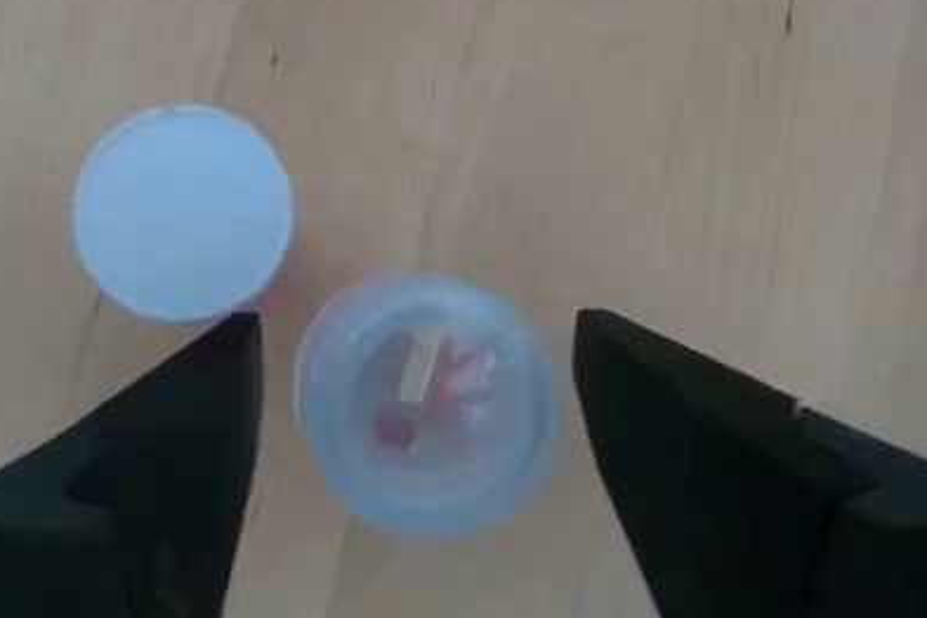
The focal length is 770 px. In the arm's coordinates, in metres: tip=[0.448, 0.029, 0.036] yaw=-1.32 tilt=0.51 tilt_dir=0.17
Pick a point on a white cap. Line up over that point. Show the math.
White cap: at (180, 215)
Going straight down, the gripper lands at: (435, 348)
Gap right in the picture ≈ -0.033 m
Gap up in the picture ≈ 0.016 m
Picture right, in the arm's axes = (cos(yaw), sin(yaw)) = (cos(-1.32), sin(-1.32)) = (0.248, -0.969)
Picture up, in the arm's axes = (-sin(yaw), cos(yaw)) = (0.969, 0.248)
Move = gap right · picture right + gap up · picture up = -0.033 · (0.248, -0.969) + 0.016 · (0.969, 0.248) = (0.007, 0.036) m
New position = tip + move = (0.448, 0.029) + (0.007, 0.036) = (0.455, 0.065) m
Length of the move = √(0.007² + 0.036²) = 0.037 m
Lined up to begin with (within 0.02 m)? 0.037 ≥ 0.02, so no
